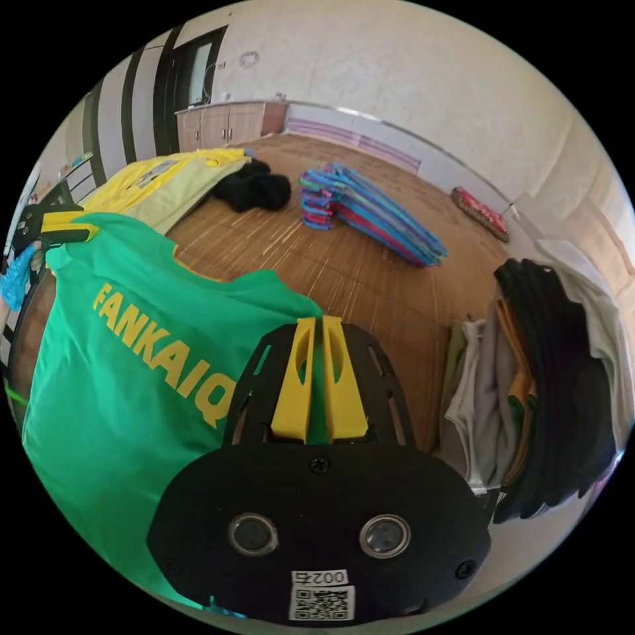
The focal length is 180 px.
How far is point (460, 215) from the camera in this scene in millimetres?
1031

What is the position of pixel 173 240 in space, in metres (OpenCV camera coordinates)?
(-0.321, -0.177, 0.305)

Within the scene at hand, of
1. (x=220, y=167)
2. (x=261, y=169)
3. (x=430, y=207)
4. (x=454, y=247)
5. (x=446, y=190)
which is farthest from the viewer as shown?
(x=446, y=190)

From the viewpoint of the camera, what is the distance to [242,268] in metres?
0.308

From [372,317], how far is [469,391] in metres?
0.214

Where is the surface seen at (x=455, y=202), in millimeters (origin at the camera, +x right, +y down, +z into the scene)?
(1230, -1079, 1207)

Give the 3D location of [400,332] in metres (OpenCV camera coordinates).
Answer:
(0.150, 0.020, 0.326)

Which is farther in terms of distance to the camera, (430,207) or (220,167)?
(430,207)

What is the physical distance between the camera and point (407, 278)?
0.415m

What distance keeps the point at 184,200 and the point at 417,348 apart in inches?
24.28

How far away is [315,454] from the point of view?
4.7 cm

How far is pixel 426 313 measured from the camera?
1.220ft

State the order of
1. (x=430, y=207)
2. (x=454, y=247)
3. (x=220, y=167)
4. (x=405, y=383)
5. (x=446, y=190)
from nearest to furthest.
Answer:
(x=405, y=383) < (x=220, y=167) < (x=454, y=247) < (x=430, y=207) < (x=446, y=190)

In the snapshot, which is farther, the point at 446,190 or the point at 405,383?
the point at 446,190

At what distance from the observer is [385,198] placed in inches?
16.85

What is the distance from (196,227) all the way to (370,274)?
411 millimetres

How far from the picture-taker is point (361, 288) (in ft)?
1.162

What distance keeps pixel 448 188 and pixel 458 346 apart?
204.4cm

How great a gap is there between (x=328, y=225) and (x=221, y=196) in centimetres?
31.3

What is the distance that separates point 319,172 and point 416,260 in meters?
0.315

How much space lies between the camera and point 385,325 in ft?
1.066

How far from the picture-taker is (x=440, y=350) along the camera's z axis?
0.333 metres

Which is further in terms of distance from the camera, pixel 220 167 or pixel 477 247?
pixel 477 247
